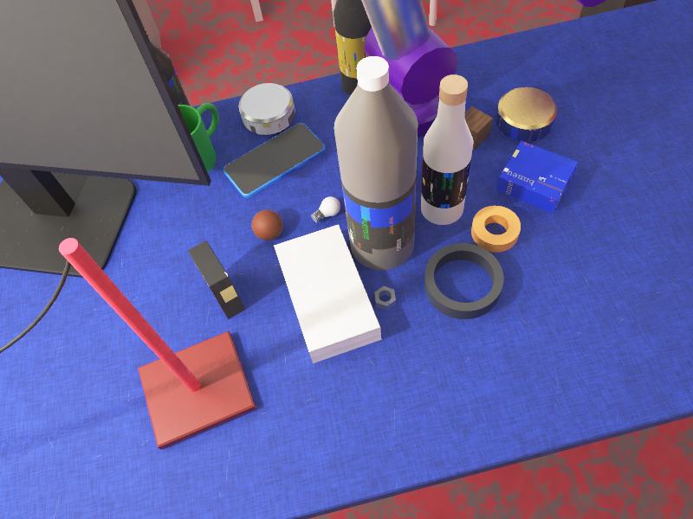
What depth would a depth sensor at the camera report for the spot at (74, 95) (metres)? 0.637
Estimate the distance that separates the phone at pixel (274, 159) and the can at pixel (526, 114). Report lengths in metres. 0.378
distance from camera to the can at pixel (526, 114) (metres)? 0.888
What's the z-distance of the phone at pixel (274, 159) from the camera (metres)? 0.918
What is the distance between the spot at (34, 445) and the bottle at pixel (447, 156), measured point to point (metres)? 0.605
Compute the depth of the spot at (255, 88) in camera coordinates. Report lengths in metres. 0.960
